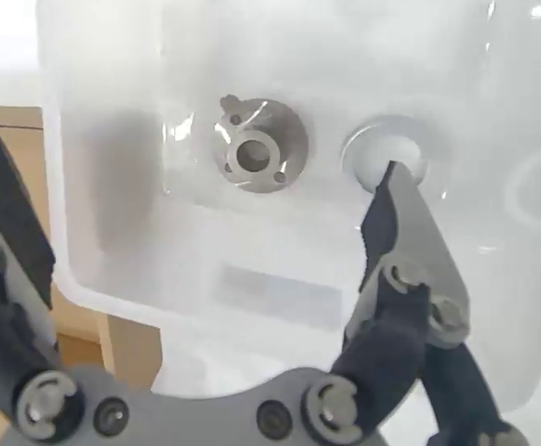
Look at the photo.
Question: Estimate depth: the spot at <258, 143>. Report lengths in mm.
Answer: It's 214 mm away.

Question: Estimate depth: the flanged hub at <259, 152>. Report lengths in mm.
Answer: It's 217 mm away.

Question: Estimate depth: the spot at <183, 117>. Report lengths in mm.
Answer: It's 226 mm away.

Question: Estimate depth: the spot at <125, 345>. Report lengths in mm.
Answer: It's 252 mm away.

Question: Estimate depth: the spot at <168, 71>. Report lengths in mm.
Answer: It's 214 mm away.

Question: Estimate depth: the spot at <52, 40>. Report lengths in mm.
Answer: It's 129 mm away.

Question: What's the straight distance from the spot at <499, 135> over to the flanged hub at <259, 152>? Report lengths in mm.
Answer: roughly 118 mm

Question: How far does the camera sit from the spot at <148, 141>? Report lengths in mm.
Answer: Looks like 226 mm.

